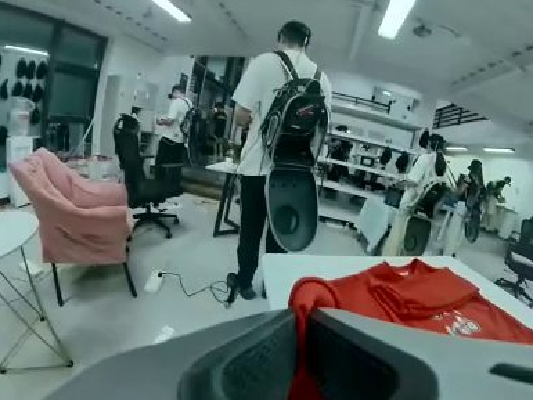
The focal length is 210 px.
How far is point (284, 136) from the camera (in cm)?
103.6
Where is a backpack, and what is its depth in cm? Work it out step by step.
Position in the image: (295, 123)
Opposite edges: (287, 163), (303, 78)
Span in pixels = sqrt((303 - 287)^2 + (163 - 78)^2) = 86 px
Physical span: about 44.1 cm
Depth = focal length * physical span / span in pixels = 210 * 44.1 / 86 = 107.7 cm
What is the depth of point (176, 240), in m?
1.898
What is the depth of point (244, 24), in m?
2.604
